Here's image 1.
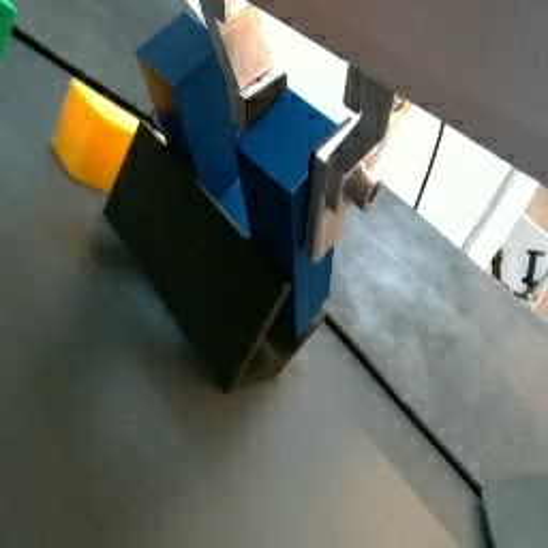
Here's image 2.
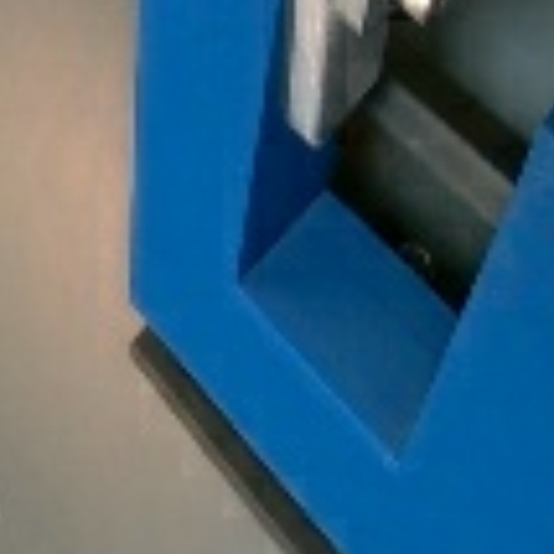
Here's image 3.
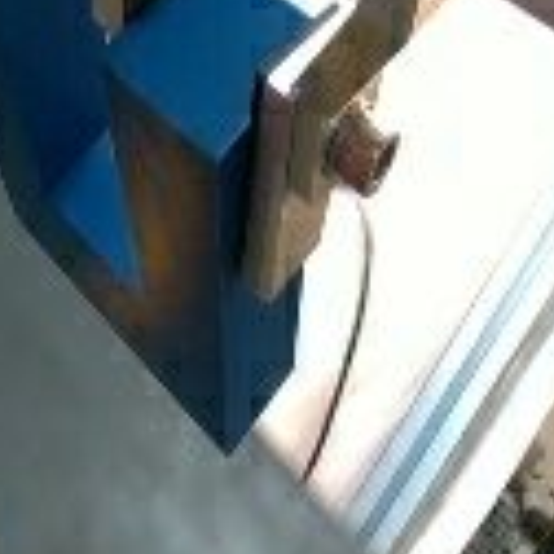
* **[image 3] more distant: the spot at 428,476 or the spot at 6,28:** the spot at 428,476
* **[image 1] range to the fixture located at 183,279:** 0.172 m
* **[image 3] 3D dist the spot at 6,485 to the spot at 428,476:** 0.309 m
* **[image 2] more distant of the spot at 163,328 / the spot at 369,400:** the spot at 163,328
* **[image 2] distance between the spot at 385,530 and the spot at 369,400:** 0.020 m
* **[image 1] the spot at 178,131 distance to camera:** 0.166 m
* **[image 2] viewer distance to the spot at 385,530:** 0.161 m
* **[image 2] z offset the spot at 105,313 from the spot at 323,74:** 0.136 m
